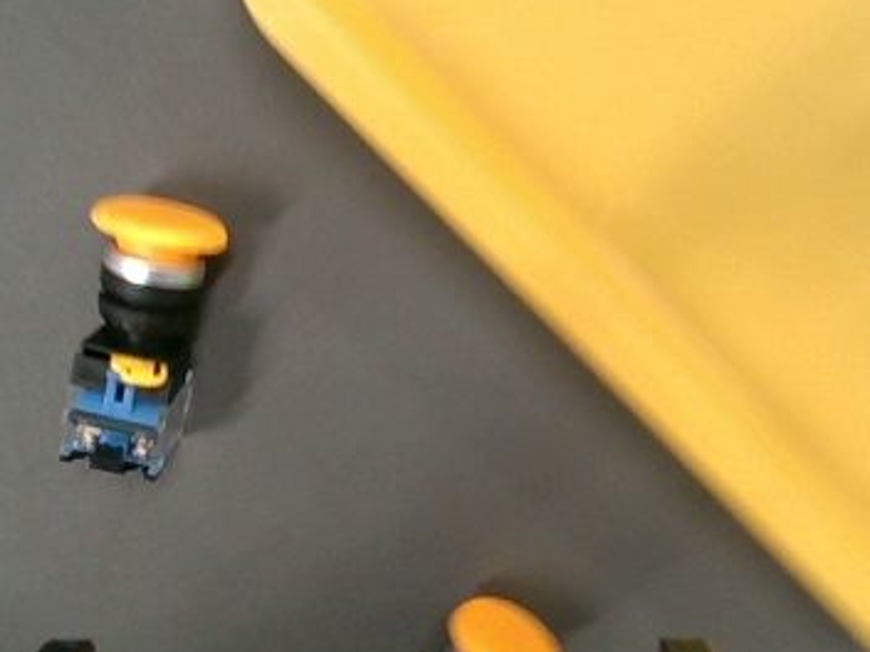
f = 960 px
### Tearing strips off a print of this image starting at its bottom, which of the yellow button near (500,640) or the orange-yellow cap near (149,228) is torn away first?
The yellow button

### If a person has spotted the orange-yellow cap near (149,228), is looking leftward in the picture the right advice for finding the yellow button near (500,640)?
No

